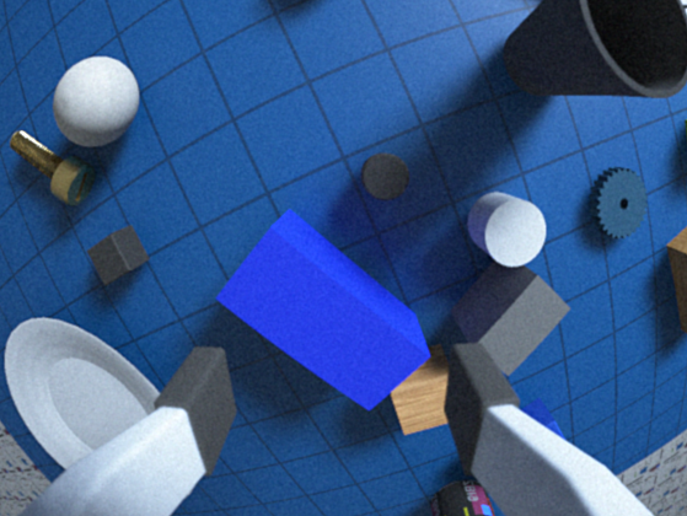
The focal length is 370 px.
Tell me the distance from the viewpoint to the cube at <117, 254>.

198 mm

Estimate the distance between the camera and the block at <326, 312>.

176 mm

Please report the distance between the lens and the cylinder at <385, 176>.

186 mm

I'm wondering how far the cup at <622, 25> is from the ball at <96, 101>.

270 mm

